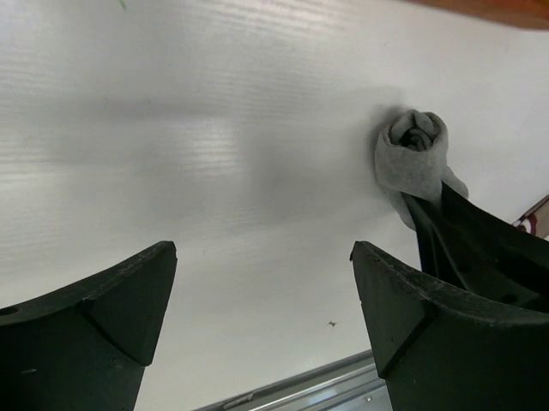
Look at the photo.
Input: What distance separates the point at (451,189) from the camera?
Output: 9.0 in.
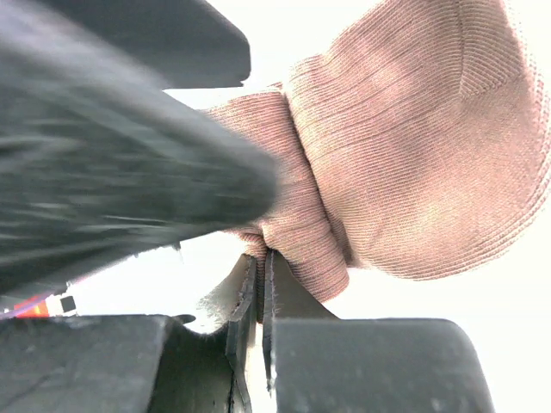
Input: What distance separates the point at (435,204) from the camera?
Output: 3.7 in.
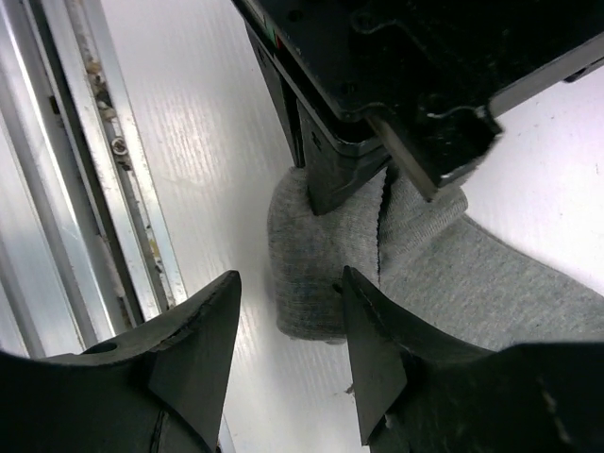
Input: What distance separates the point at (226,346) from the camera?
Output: 4.7 in.
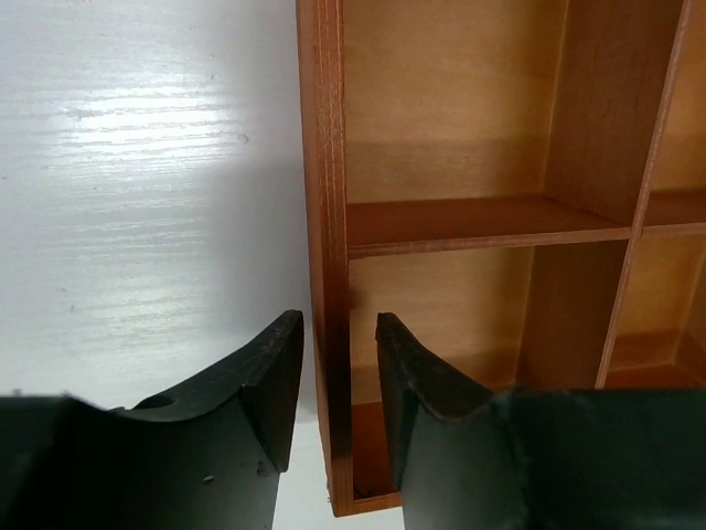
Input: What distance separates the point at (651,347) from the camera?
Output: 8.0 in.
